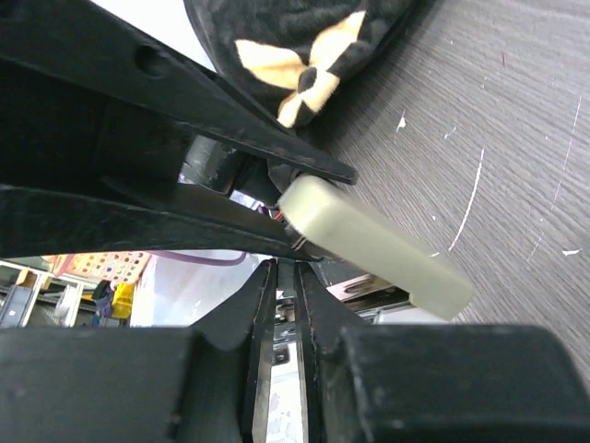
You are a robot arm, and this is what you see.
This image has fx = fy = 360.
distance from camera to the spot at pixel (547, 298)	7.9 inches.
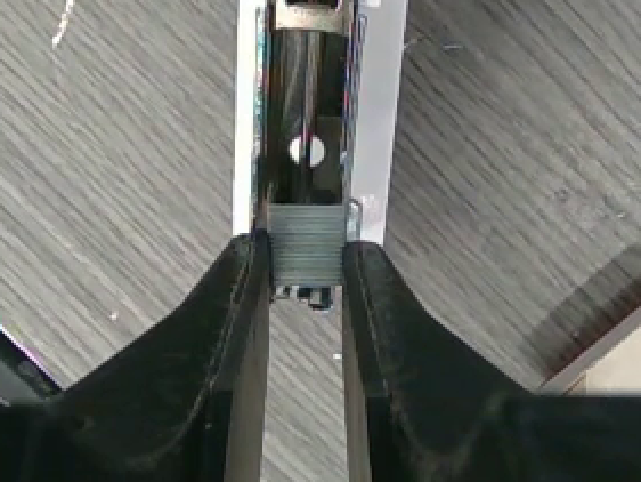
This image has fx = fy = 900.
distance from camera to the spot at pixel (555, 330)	7.9 inches.
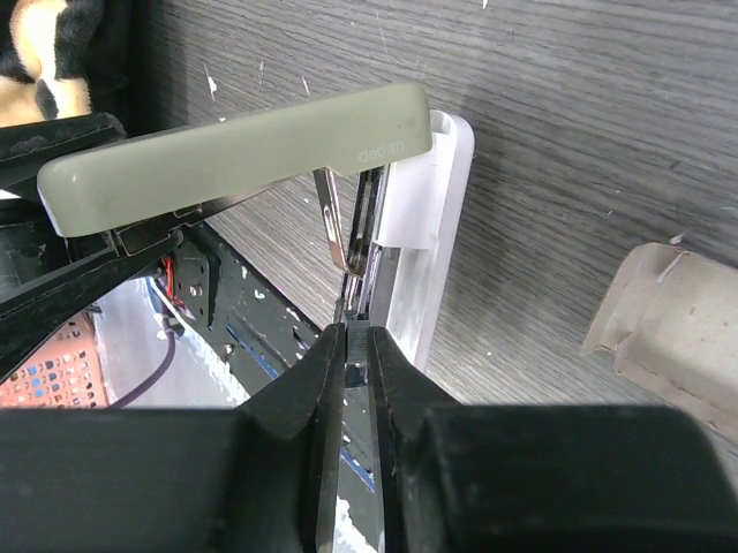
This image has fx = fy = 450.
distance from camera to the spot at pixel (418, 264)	6.0 inches.
